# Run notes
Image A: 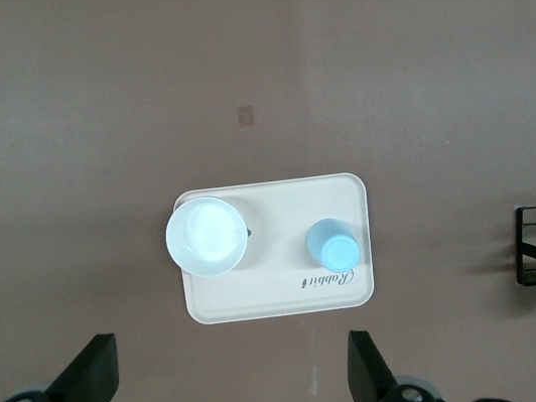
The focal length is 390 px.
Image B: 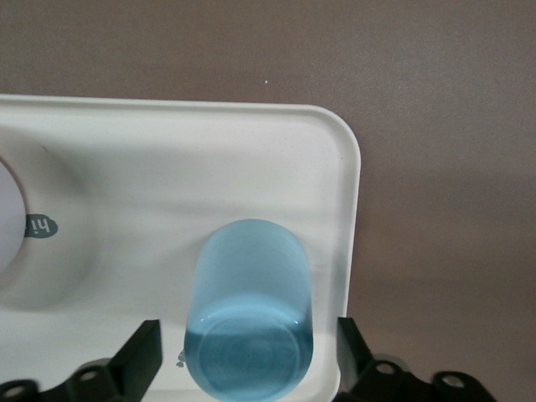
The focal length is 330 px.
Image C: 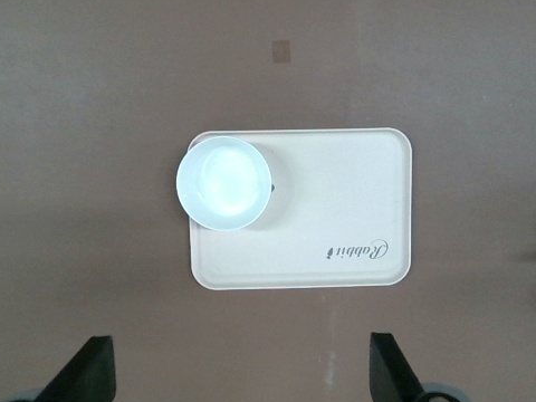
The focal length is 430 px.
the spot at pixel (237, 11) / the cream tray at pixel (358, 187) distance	11.3 in.
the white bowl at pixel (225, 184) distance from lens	22.8 in.
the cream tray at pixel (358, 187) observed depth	23.6 in.
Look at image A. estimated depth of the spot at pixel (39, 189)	23.9 in.
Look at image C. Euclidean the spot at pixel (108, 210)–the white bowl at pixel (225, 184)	6.6 in.
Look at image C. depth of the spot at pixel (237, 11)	22.2 in.
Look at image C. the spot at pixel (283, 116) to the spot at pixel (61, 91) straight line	11.9 in.
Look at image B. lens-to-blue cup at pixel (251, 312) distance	5.1 in.
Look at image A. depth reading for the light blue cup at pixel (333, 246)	21.6 in.
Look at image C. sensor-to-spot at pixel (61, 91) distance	22.7 in.
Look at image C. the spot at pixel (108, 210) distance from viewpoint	23.7 in.
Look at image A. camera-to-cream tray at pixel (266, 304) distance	25.4 in.
